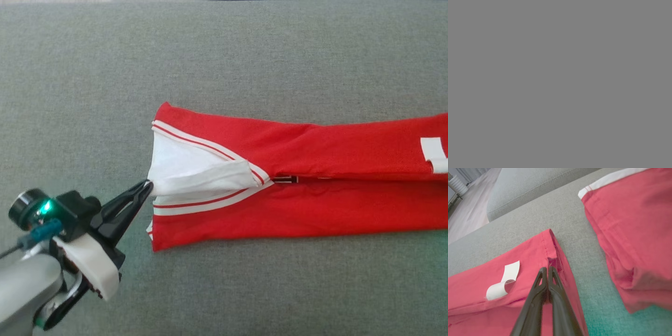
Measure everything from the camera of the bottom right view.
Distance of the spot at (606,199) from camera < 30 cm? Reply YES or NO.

YES.

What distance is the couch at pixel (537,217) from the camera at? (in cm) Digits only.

22.8

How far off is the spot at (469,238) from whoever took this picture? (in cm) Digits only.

29.9

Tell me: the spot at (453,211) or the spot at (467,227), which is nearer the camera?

spot at (467,227)

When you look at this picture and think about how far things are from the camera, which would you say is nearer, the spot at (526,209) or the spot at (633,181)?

spot at (633,181)

